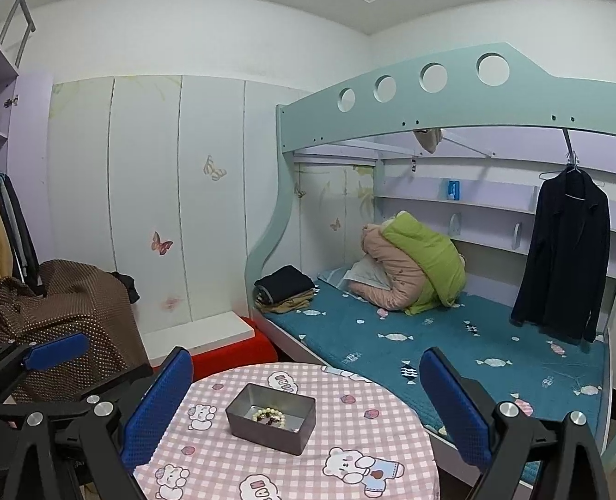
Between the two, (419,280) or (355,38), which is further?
(355,38)

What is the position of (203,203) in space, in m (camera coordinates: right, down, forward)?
(-0.589, -0.269, 1.523)

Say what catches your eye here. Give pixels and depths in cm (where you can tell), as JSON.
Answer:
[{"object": "teal mattress", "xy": [444, 339], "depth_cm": 122.9}, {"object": "pale bead bracelet", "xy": [269, 416]}]

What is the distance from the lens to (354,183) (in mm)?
2135

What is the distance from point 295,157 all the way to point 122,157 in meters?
1.05

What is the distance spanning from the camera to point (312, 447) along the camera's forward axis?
1.379ft

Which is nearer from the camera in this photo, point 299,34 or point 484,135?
point 484,135

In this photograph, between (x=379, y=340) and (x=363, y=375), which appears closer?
(x=363, y=375)

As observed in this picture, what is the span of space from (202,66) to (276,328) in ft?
5.23

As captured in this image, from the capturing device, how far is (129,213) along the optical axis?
50.66 inches

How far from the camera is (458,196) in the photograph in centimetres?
168.3

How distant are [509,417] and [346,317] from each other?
1.51m

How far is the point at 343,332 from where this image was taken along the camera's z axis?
4.483 feet

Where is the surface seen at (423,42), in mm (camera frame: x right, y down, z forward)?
(905, -1657, 1667)

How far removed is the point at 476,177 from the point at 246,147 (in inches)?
57.87

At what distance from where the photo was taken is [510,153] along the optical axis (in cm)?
135.0

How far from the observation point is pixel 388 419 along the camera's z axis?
474 mm

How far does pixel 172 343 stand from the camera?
1.32 metres
